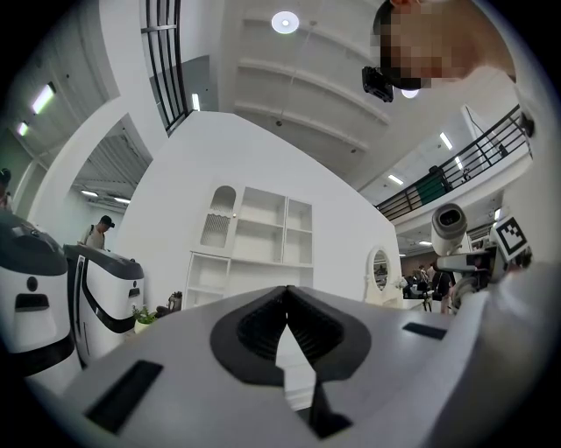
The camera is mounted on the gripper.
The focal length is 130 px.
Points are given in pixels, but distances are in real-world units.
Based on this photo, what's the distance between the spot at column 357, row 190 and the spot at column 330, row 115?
10.7 feet
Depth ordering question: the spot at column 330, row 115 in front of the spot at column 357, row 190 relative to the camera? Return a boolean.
true
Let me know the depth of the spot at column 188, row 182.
4.2 feet
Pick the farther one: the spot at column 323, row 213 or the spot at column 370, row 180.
the spot at column 370, row 180
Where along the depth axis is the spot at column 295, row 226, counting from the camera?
4.8 feet
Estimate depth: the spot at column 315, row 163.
6.5 feet
